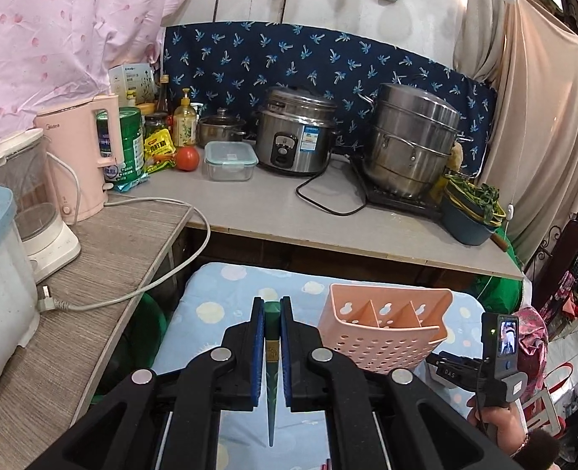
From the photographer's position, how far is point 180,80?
0.863 meters

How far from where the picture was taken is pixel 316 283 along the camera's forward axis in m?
0.496

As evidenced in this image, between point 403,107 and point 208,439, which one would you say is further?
point 403,107

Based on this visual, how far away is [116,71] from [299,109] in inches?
25.51

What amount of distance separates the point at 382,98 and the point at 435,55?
0.608 meters

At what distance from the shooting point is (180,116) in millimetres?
763

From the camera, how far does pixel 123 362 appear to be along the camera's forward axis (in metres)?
0.447

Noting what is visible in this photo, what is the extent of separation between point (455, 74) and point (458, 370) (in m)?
1.110

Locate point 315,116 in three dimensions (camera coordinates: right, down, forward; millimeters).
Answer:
(82, -347, 700)

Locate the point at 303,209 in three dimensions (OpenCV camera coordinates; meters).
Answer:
(0.038, -0.063, 0.649)

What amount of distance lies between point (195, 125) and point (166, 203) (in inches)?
17.31

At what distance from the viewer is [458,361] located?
0.309 meters

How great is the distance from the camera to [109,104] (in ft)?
1.175

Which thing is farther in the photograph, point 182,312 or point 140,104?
point 140,104

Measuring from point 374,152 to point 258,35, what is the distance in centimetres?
61.9

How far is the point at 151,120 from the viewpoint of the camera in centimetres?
69.3

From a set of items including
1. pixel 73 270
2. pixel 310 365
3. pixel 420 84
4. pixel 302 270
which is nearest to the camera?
pixel 310 365

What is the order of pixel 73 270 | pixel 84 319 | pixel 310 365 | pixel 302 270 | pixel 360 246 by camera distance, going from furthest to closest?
pixel 302 270 > pixel 360 246 > pixel 73 270 > pixel 84 319 > pixel 310 365

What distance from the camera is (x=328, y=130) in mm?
739

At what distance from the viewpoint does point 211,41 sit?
76.4 centimetres

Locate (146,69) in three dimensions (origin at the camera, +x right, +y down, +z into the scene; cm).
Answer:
(-54.8, -65.8, 75.0)

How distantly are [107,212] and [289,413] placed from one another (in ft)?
1.671

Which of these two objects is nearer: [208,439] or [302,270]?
[208,439]
